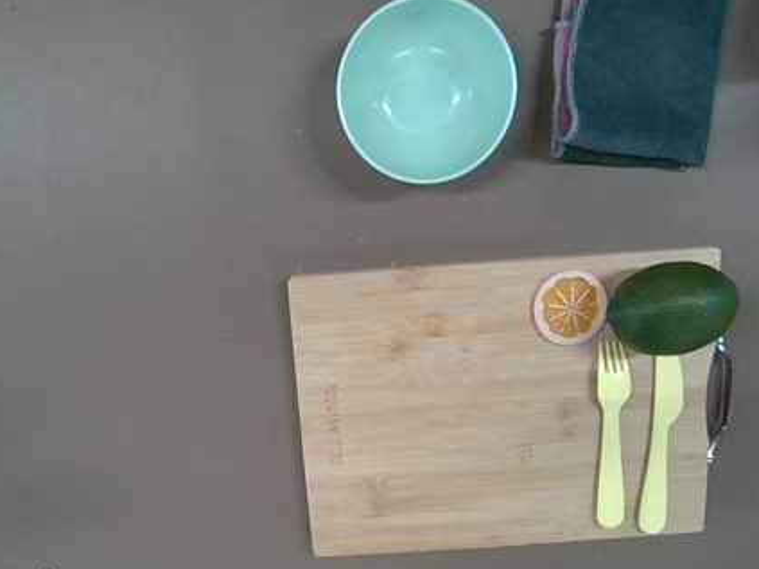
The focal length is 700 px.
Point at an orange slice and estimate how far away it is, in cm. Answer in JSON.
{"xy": [571, 300], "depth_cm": 52.9}
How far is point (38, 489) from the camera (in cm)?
59.4
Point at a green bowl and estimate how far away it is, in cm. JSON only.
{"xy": [427, 72], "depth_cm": 49.1}
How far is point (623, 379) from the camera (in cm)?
53.9
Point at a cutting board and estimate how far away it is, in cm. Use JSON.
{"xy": [451, 426], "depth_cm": 56.0}
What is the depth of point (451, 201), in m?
0.530
